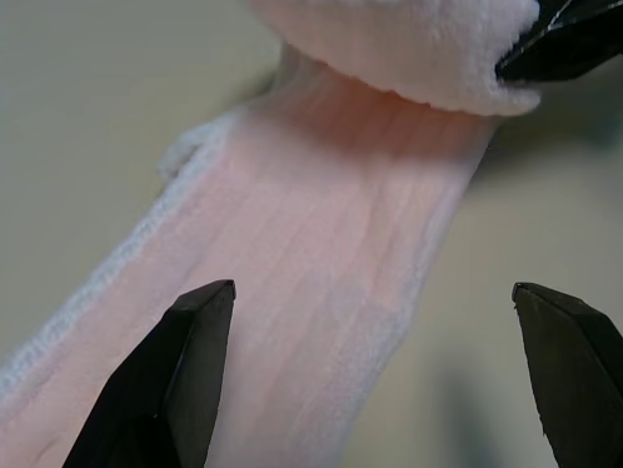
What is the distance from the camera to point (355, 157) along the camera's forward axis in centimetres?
21.3

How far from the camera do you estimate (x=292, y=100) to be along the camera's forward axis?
22.7cm

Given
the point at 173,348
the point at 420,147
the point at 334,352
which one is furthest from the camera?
the point at 420,147

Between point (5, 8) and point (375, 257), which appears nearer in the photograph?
point (375, 257)

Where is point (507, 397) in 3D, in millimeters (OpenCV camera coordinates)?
(61, 51, 151)

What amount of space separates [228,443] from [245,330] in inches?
1.41

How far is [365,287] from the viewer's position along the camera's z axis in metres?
0.175

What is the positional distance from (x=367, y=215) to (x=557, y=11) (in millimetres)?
97

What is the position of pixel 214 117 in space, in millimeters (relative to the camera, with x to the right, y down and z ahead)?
(-50, -60, 261)

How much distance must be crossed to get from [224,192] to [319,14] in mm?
74

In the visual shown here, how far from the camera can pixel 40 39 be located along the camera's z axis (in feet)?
1.100

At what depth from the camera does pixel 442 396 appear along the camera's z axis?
15.3 centimetres

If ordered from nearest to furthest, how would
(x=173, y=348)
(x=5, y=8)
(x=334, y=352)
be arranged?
(x=173, y=348), (x=334, y=352), (x=5, y=8)

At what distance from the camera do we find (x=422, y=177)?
208mm

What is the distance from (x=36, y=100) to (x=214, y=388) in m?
0.249

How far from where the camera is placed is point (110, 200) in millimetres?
224

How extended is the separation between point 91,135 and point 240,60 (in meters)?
0.095

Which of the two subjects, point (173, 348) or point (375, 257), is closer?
point (173, 348)

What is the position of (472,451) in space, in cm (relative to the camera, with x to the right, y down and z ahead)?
(4.7, 6.3, 14.1)

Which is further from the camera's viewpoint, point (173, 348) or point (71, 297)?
point (71, 297)

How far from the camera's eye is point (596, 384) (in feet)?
0.267

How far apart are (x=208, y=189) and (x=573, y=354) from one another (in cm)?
14.3

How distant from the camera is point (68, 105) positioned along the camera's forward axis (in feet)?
0.917
